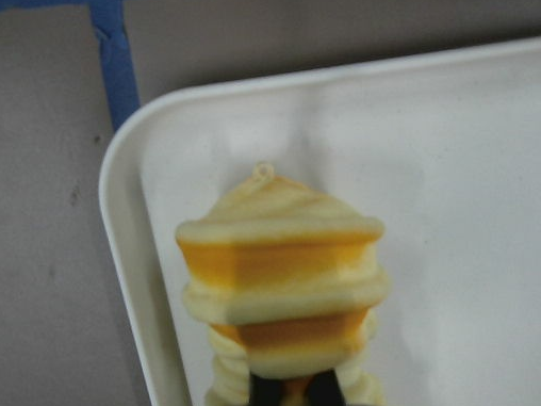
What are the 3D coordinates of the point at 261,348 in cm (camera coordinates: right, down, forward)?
(-0.2, 3.8, 12.8)

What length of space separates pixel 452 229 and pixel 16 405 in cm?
18.0

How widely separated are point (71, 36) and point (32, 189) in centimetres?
5.2

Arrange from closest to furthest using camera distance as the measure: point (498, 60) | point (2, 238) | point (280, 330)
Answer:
1. point (280, 330)
2. point (498, 60)
3. point (2, 238)

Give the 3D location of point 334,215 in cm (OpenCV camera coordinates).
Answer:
(1.7, 0.3, 13.3)

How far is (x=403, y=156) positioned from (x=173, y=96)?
7.4 cm

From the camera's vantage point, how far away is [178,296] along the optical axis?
0.176 meters

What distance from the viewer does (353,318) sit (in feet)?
0.432

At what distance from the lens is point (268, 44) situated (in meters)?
0.150

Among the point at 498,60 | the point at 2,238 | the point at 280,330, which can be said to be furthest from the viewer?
the point at 2,238

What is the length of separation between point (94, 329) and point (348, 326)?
0.334 ft

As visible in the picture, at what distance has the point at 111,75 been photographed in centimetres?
15.3

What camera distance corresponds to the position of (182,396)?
18.8cm

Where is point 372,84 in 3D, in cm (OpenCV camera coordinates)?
(3.1, -3.6, 15.2)

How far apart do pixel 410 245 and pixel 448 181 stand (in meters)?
0.025

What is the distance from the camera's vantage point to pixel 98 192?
165 millimetres

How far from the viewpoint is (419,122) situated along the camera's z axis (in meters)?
0.156

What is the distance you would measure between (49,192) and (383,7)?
12.2cm

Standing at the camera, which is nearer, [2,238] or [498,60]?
[498,60]

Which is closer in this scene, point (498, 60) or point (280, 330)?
point (280, 330)

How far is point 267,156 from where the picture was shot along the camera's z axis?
0.520 feet

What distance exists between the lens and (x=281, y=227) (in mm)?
126

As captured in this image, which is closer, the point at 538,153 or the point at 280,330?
the point at 280,330
